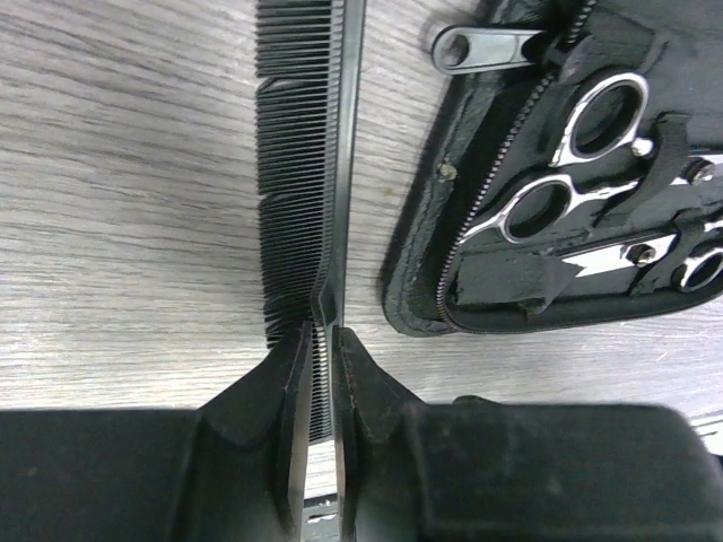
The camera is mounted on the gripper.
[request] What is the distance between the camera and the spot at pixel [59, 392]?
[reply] 12.5 cm.
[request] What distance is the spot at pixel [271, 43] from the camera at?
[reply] 9.3 cm.
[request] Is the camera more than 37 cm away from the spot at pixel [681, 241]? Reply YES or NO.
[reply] NO.
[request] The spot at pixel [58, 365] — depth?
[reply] 11.9 cm.
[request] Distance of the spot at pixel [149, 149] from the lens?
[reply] 9.5 cm.
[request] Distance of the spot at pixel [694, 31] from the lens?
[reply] 13.3 cm.
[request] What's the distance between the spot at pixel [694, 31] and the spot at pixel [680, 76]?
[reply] 1.3 cm.
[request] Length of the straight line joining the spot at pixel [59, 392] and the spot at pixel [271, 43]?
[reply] 10.5 cm.
